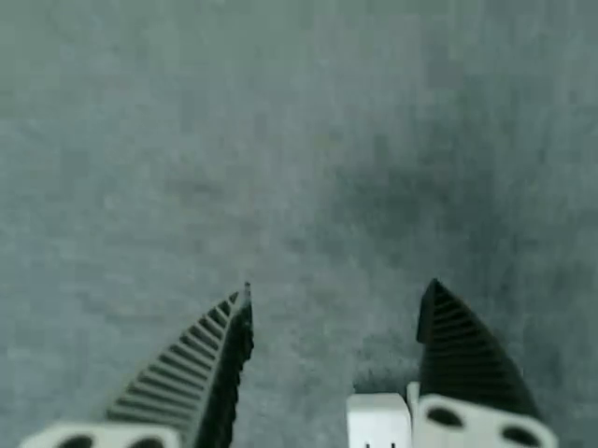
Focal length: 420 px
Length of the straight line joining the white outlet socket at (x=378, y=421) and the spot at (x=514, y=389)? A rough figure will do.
148 millimeters.
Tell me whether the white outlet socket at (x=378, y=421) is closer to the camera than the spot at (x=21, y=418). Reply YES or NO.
YES.
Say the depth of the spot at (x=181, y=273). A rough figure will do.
262 millimeters.
